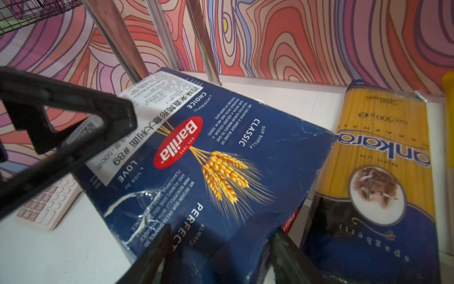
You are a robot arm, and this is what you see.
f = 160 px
Please estimate the fingertips' distance from the wide Barilla box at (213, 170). Roughly 39 mm
